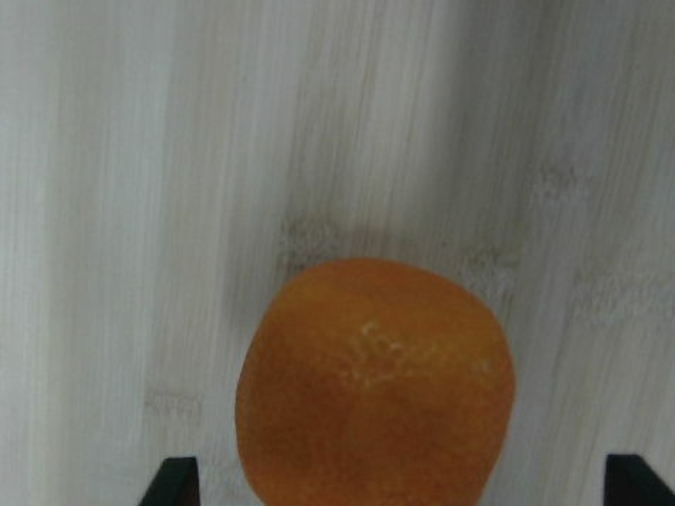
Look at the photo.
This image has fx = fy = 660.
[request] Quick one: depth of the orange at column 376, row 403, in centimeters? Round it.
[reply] approximately 15 centimeters
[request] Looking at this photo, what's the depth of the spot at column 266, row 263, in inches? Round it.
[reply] approximately 8 inches
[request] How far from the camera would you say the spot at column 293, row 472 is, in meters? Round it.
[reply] approximately 0.15 meters
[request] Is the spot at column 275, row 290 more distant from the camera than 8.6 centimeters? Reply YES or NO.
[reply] YES
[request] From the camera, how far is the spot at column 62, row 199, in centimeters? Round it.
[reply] approximately 19 centimeters
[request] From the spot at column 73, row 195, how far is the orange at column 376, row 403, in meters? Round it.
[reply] approximately 0.11 meters
